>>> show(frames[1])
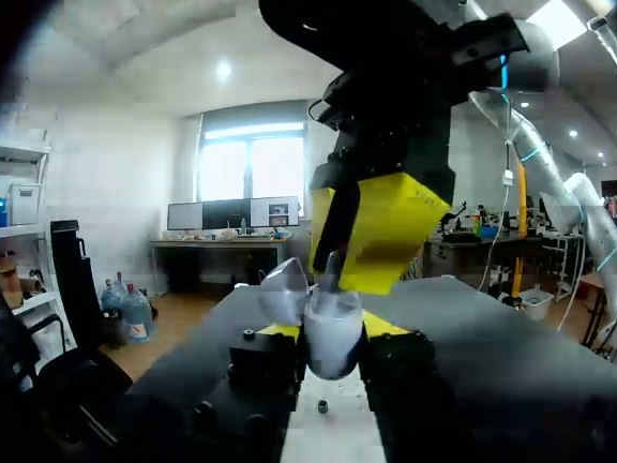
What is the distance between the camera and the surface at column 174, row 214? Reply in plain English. About 2.37 m.
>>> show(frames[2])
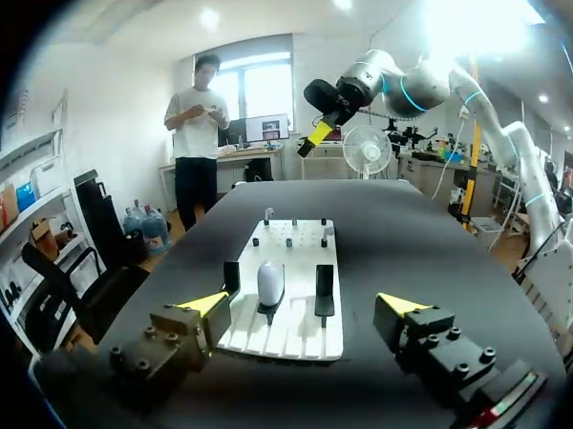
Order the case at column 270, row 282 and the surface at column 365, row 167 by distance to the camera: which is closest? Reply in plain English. Pretty sure it's the case at column 270, row 282.
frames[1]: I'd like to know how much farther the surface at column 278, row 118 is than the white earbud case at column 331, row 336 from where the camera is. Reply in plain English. By about 2.67 m.
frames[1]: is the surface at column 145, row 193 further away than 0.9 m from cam Yes.
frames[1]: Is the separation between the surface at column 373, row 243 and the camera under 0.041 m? No.
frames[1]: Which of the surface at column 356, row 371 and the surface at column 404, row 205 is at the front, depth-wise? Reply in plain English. Looks like the surface at column 404, row 205.
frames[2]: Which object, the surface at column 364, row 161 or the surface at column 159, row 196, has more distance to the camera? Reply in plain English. The surface at column 159, row 196 is deeper.
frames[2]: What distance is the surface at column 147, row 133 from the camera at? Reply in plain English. 2.12 m from the camera.
